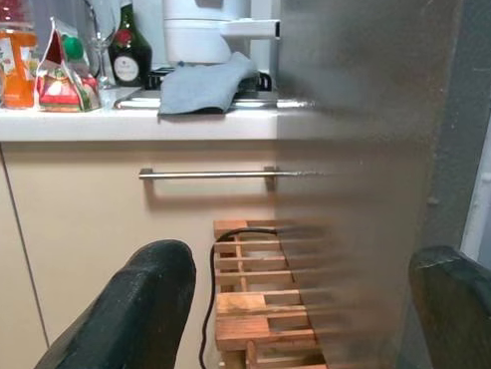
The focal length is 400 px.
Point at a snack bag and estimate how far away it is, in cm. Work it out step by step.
Pixel: (65, 85)
Endpoints: (68, 26), (68, 111)
Apparent size = 111 - 26 = 85 px
Physical size: about 12.0 cm
Depth = focal length * physical size / apparent size = 400 * 12.0 / 85 = 56.5 cm
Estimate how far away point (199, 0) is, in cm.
77.8
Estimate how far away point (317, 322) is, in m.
0.372
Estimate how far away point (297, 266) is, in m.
0.454
